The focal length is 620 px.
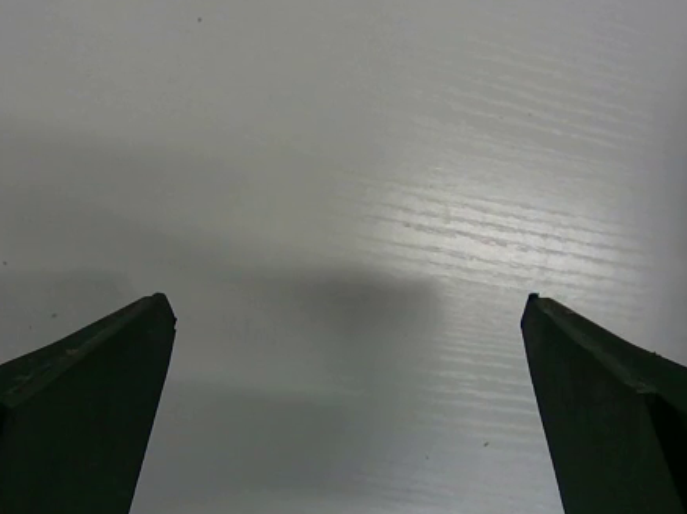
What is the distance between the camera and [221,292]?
19.3 cm

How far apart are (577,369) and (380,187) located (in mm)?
100

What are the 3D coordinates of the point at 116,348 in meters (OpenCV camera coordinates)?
(-0.044, 0.018, 0.121)

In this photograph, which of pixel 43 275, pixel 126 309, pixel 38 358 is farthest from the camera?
pixel 43 275

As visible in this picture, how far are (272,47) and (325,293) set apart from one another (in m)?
0.079

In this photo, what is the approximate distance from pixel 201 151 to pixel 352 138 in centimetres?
4.7

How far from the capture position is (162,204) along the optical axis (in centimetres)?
19.1

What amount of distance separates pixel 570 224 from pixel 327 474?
11.3 cm

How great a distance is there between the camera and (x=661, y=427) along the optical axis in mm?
80

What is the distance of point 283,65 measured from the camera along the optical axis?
192 millimetres

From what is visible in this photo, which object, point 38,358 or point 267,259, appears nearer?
point 38,358

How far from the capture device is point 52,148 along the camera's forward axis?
0.616 ft

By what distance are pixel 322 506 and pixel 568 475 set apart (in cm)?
10.1

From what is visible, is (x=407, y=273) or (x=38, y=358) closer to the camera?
(x=38, y=358)

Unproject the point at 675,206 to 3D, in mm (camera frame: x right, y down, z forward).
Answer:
(113, -17, 203)

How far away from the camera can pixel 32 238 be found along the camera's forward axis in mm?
188

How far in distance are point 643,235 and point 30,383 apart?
186 mm

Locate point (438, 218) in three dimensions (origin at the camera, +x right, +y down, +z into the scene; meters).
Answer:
(0.031, -0.012, 0.197)

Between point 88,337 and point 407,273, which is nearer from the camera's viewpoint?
point 88,337

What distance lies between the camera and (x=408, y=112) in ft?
0.641

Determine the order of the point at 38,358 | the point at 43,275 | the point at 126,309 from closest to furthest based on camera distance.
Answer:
the point at 38,358
the point at 126,309
the point at 43,275

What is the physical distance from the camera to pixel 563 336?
0.119 metres

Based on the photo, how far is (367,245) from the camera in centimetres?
19.6
